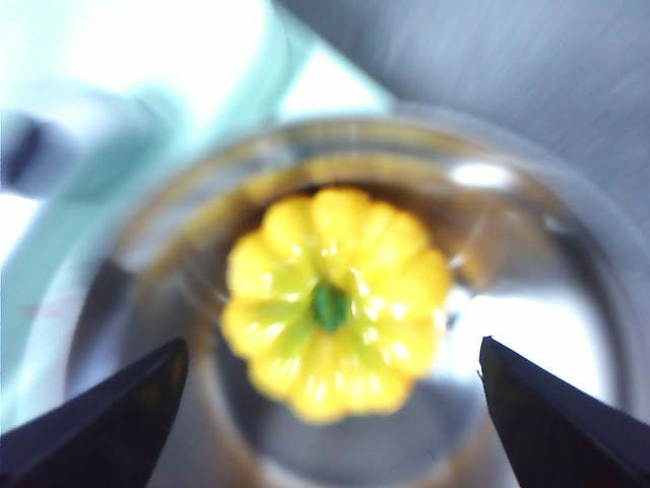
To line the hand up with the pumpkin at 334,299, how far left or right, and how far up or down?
0.0 cm left and 0.5 cm up.
